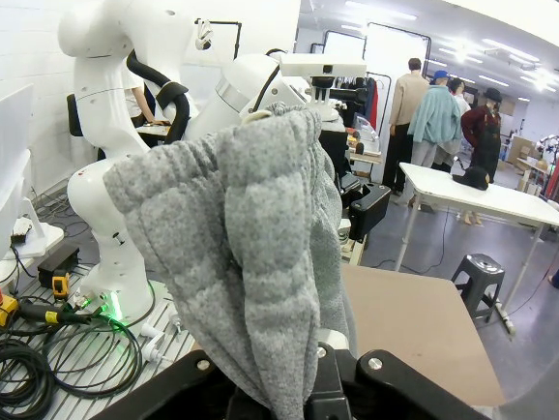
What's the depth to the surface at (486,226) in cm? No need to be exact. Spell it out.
Three hundred eighty-one centimetres
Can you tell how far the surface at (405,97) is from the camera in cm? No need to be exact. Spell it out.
Three hundred eighty-four centimetres
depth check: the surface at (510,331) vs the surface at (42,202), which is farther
The surface at (42,202)
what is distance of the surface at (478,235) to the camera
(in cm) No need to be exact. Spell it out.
Three hundred fifty centimetres
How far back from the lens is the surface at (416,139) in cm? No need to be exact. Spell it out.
Three hundred sixty-six centimetres
